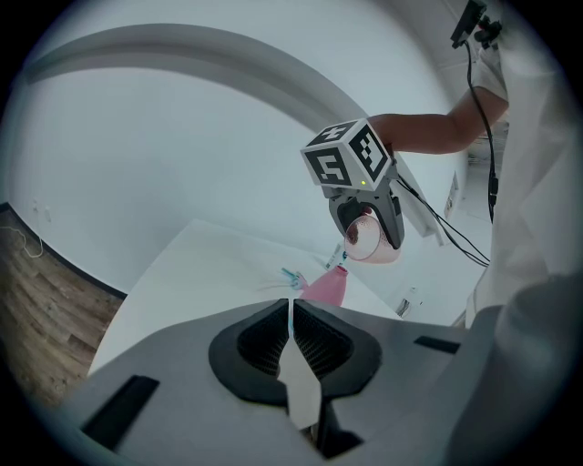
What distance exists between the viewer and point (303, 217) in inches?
27.21

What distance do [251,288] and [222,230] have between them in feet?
1.005

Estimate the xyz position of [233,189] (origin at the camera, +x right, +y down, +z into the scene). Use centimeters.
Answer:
(-24.7, -18.5, 54.0)

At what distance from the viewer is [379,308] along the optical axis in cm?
45.4

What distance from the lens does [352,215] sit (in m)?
0.250

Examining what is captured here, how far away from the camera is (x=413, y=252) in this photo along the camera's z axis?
132.1 centimetres

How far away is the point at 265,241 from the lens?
597 mm

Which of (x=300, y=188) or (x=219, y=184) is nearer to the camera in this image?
(x=219, y=184)

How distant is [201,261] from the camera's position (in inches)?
11.52

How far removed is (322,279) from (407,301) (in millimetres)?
2298

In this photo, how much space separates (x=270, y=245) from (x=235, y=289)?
324 millimetres

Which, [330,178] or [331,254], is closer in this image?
[330,178]

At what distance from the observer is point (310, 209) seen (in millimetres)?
688

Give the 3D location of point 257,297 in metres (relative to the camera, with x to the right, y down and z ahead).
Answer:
(-0.076, 0.140, 0.280)

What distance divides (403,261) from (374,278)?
48.2 centimetres

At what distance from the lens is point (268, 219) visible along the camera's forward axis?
0.636 m

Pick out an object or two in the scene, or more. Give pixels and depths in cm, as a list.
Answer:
- cup [371, 239]: 21.0 cm
- container [325, 288]: 23.0 cm
